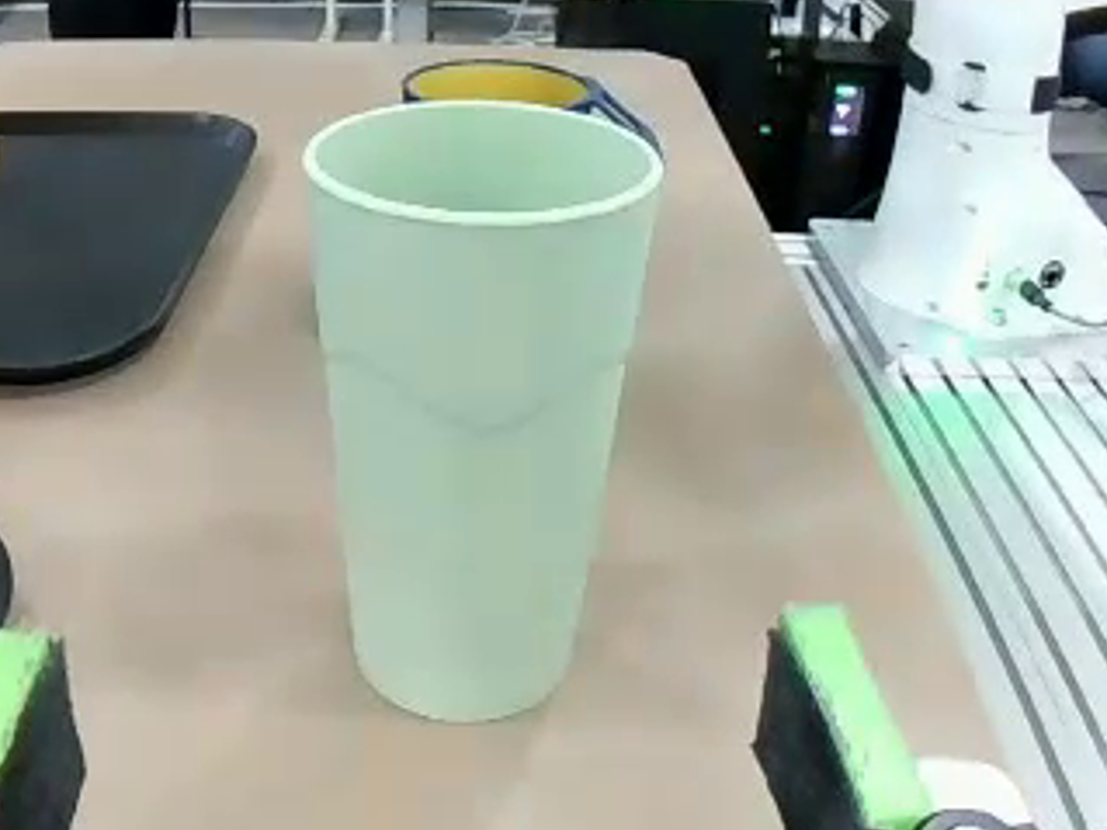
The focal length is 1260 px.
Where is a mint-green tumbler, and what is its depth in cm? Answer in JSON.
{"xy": [477, 227], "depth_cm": 27.3}
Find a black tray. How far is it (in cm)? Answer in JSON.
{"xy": [46, 272], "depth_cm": 61.1}
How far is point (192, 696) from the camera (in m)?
0.356
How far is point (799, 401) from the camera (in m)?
0.513
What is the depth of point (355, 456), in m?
0.325
